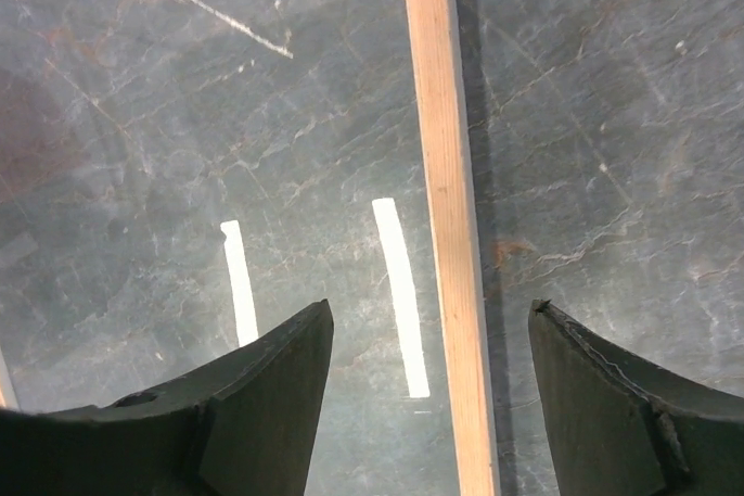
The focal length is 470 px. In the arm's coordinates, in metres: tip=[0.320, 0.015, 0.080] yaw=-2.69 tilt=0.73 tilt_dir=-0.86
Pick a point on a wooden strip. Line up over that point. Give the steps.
Wooden strip: pixel (470, 328)
Where the gripper would land: (460, 274)
Error right in the image ≈ 0.004 m
Error up in the image ≈ -0.025 m
Image right, in the arm's axes = (cos(yaw), sin(yaw)) = (cos(-2.69), sin(-2.69)) = (-0.900, -0.436)
Image up, in the arm's axes = (-sin(yaw), cos(yaw)) = (0.436, -0.900)
Move = error right × image right + error up × image up = 0.004 × (-0.900, -0.436) + (-0.025) × (0.436, -0.900) = (-0.015, 0.021) m
New position = tip + move = (0.320, 0.015) + (-0.015, 0.021) = (0.305, 0.036) m
Length of the move = √((-0.015)² + 0.021²) = 0.026 m
Lined up already (within 0.02 m)? 0.026 ≥ 0.02, so no
